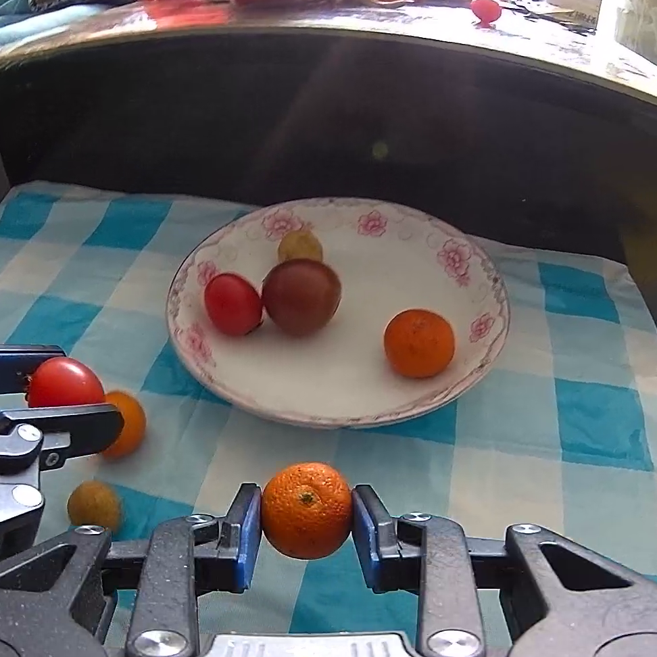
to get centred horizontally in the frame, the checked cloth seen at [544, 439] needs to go left.
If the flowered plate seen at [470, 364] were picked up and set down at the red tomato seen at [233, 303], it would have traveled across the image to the left.
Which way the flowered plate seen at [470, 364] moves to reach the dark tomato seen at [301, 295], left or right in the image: left.
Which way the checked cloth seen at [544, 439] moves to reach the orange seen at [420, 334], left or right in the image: left.
